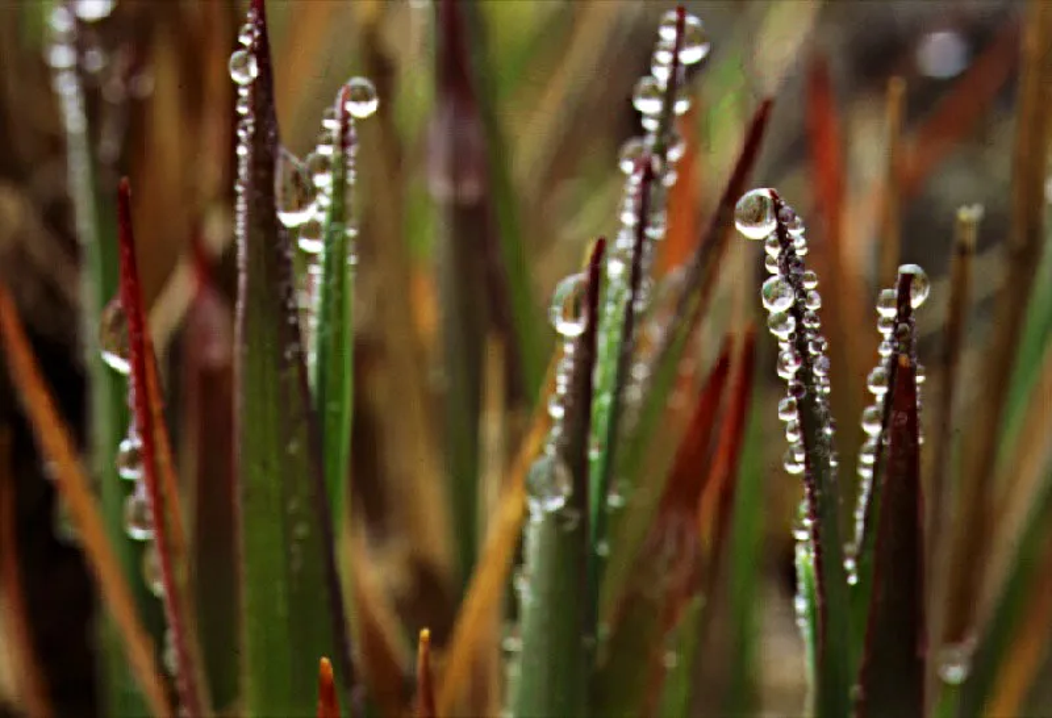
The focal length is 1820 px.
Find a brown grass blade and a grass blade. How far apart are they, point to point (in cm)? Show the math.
Brown grass blade: pixel (493, 563), depth ≈ 6.8 cm
Grass blade: pixel (563, 535), depth ≈ 5.9 cm
Gap in the image plane ≈ 0.3 cm
Depth gap = 6.8 - 5.9 = 0.9 cm
Distance = √(gap in the image plane² + depth gap²) = √(0.3² + 0.9²) = 0.9 cm
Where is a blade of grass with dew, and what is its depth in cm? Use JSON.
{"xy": [101, 376], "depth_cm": 7.4}
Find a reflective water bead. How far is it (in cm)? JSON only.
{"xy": [292, 190], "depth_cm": 6.0}
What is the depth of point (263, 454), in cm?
5.9
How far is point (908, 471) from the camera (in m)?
0.055
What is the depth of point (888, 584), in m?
0.056
